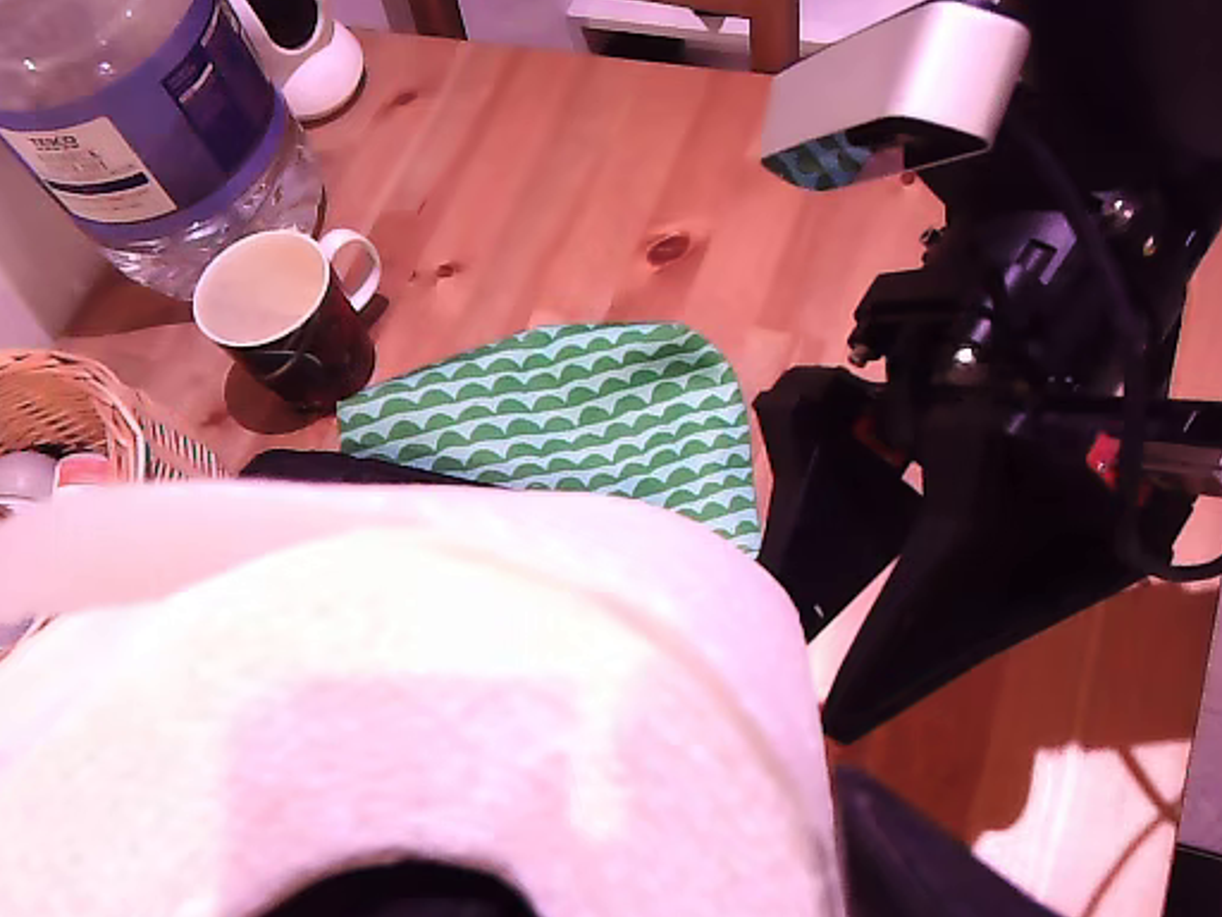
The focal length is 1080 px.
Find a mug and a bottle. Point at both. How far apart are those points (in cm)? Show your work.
Mug: pixel (273, 304), depth ≈ 63.9 cm
Bottle: pixel (125, 89), depth ≈ 57.7 cm
Offset across the image ≈ 11.4 cm
Depth offset = 63.9 − 57.7 = 6.2 cm
Distance = √(offset across the image² + depth offset²) = √(11.4² + 6.2²) = 13.0 cm
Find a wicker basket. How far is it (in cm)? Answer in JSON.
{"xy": [8, 399], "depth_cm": 60.4}
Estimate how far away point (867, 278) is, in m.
0.65
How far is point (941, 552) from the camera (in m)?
0.24
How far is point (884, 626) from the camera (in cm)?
25.0
